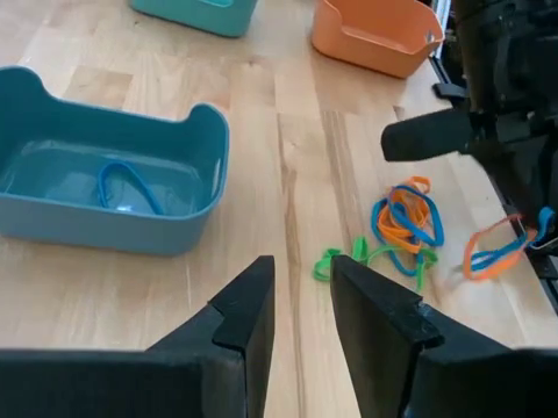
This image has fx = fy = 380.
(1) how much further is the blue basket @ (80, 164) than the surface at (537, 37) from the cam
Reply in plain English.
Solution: By about 5 cm.
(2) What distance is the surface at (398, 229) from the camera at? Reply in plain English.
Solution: It's about 31 cm away.
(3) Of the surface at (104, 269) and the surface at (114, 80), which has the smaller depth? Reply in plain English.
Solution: Going with the surface at (104, 269).
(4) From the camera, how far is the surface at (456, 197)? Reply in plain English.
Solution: I'd estimate 37 cm.
